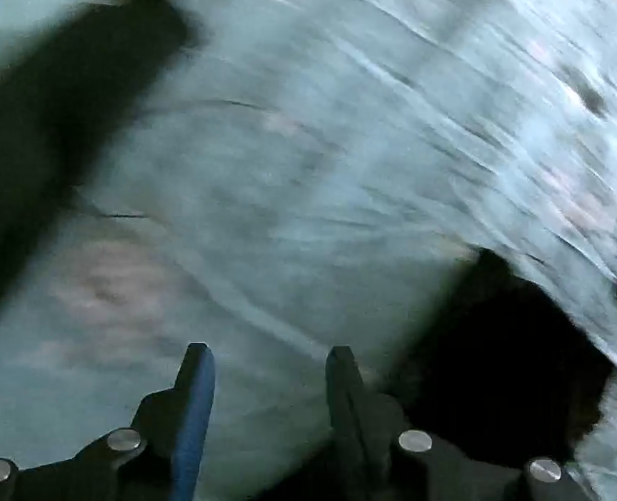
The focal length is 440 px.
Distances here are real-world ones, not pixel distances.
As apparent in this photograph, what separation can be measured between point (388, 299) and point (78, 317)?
137 mm

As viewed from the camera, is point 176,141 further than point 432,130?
No

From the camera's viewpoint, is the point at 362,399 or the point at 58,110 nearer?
the point at 362,399

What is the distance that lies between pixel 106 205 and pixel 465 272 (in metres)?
0.174

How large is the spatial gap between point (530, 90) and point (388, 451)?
0.272 metres

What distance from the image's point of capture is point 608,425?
0.192 metres

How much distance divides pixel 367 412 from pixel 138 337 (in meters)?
0.117

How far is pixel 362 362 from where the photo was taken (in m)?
0.187

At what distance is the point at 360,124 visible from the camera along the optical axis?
22.1 cm

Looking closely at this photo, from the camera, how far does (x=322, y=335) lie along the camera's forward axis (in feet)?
0.618

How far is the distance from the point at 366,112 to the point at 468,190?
0.068 metres

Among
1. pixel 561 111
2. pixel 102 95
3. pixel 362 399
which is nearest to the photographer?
pixel 362 399

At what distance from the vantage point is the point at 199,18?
22.1 centimetres

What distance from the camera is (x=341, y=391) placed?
3.96 inches

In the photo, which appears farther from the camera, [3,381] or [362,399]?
[3,381]

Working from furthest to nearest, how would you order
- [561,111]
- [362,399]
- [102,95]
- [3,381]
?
1. [561,111]
2. [102,95]
3. [3,381]
4. [362,399]

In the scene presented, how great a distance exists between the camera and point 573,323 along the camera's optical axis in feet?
0.682

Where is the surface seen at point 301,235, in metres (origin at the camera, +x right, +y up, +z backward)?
(-0.003, 0.007, -0.199)

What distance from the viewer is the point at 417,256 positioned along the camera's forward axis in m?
0.206

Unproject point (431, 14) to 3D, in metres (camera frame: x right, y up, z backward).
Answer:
(0.087, 0.159, -0.261)

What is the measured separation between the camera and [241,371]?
7.00 inches

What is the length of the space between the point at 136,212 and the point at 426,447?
0.519 ft

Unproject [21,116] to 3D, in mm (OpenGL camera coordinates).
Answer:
(-121, 57, -152)
